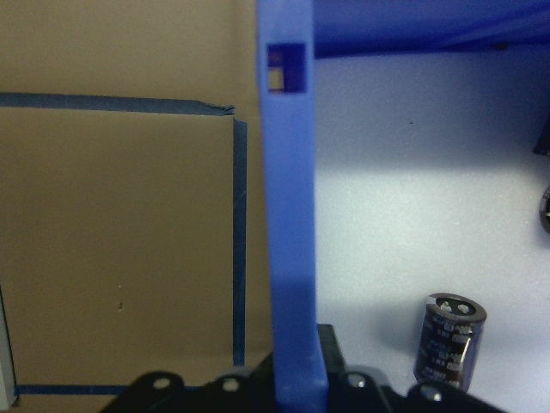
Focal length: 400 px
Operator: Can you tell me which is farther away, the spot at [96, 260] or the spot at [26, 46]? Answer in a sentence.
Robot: The farther one is the spot at [96, 260].
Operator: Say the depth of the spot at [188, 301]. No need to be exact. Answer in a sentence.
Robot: The camera is 32 centimetres from the spot at [188, 301].
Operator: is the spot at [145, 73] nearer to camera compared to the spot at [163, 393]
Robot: No.
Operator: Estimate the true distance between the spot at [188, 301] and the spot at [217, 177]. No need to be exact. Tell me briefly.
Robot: 11 centimetres or so.
